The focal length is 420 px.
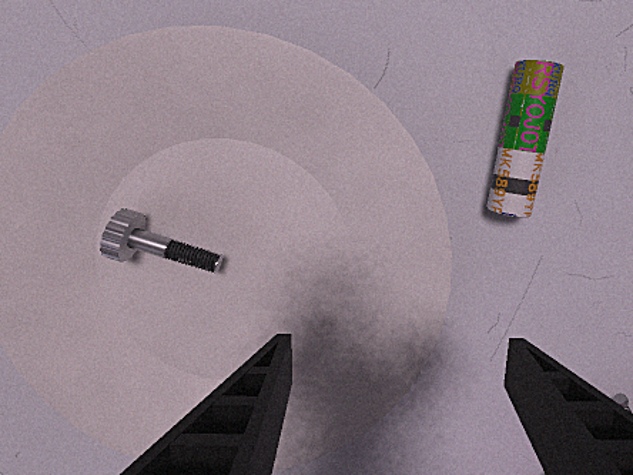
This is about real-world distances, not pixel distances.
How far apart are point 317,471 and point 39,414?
158 mm

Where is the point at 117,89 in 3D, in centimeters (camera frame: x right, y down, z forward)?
(-8.7, -6.7, 19.1)

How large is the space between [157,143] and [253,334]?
0.108m

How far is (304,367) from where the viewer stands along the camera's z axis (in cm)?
23.2

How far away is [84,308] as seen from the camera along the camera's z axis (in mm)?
229

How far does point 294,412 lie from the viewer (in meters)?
0.233

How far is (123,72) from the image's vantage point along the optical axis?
0.614ft

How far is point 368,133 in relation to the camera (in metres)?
0.186

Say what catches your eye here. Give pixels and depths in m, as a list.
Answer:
- battery [525,137]: 0.174 m
- plate [235,187]: 0.208 m
- bolt [133,237]: 0.202 m

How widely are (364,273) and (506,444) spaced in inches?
5.41

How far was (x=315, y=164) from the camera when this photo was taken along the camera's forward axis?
20.0 cm

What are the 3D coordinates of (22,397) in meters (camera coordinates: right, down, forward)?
(-0.159, 0.086, 0.256)

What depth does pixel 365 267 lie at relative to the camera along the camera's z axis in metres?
0.212

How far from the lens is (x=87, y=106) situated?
19.4cm
